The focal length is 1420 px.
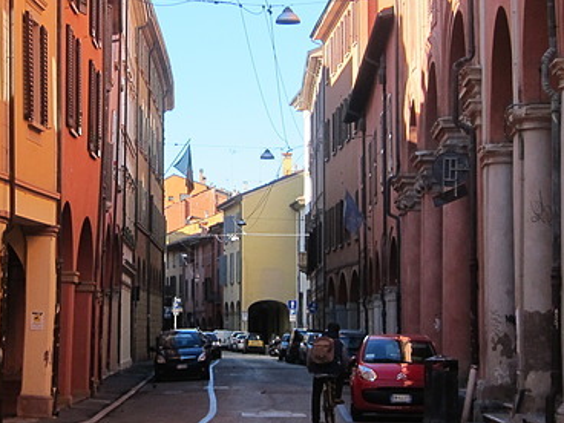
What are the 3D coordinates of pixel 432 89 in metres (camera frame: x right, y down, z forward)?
(3.64, -2.95, 34.90)

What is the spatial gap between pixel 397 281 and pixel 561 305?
2563 centimetres

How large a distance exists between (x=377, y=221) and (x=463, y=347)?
1805 cm

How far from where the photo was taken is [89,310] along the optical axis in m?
32.0

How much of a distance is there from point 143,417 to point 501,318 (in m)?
7.36

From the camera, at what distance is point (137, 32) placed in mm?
50106

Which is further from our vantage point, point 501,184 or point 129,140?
point 129,140

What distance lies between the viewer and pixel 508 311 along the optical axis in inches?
926

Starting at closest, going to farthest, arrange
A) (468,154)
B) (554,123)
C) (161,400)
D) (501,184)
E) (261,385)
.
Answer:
(554,123), (501,184), (468,154), (161,400), (261,385)

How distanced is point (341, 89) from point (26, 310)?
3896cm

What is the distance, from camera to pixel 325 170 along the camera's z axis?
69.1m

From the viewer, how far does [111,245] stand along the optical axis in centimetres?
3900

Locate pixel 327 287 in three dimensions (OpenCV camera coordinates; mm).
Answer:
(2101, 3550, 66968)

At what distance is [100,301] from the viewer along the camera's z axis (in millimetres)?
34747

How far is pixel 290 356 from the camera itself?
2376 inches

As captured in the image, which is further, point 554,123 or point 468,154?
point 468,154

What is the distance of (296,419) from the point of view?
2619 cm

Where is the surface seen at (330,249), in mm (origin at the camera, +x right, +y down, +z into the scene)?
(2178, 1707, 65042)

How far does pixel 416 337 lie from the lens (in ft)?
91.3

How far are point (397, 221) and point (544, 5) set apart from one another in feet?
72.9

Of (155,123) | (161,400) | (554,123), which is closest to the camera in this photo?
(554,123)

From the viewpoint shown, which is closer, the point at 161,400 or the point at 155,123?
the point at 161,400

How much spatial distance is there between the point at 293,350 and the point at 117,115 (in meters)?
21.8
